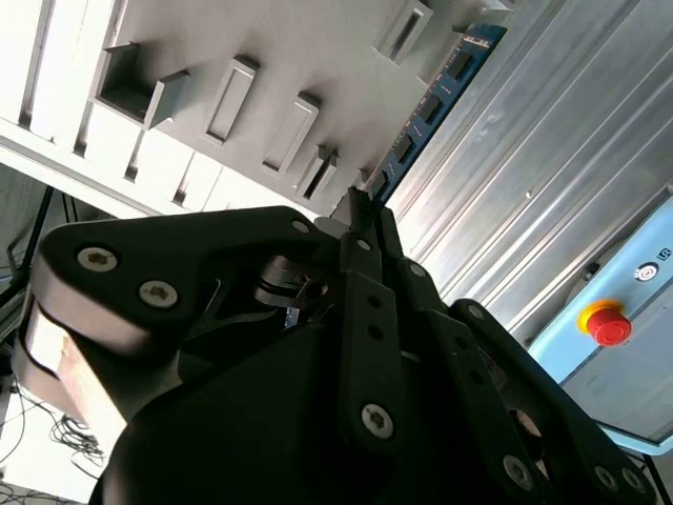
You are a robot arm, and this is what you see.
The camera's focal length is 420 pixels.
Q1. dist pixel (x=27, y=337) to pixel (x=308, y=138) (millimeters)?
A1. About 243 mm apart.

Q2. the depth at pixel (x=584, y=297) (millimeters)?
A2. Roughly 332 mm.

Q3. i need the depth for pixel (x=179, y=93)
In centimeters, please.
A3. That's 28.3 cm.

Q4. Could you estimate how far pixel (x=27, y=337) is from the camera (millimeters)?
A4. Pixel (x=27, y=337) sits about 80 mm away.

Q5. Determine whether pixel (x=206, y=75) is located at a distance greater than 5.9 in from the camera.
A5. yes

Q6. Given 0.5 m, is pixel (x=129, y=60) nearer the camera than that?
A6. yes

